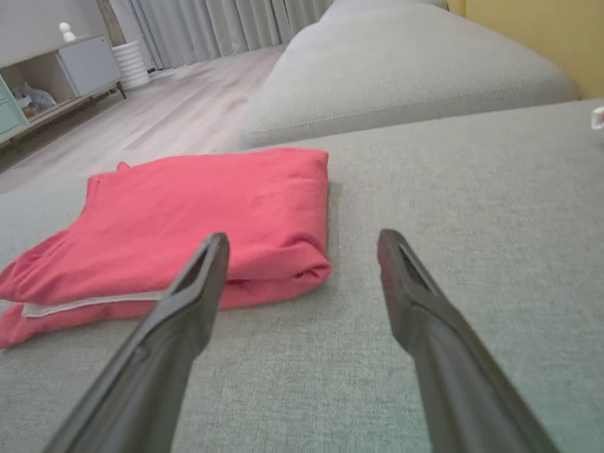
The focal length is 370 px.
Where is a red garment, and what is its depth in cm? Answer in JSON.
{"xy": [249, 196], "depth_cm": 23.2}
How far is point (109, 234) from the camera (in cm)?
24.8
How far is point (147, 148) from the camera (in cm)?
175.8
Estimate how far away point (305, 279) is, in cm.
19.5
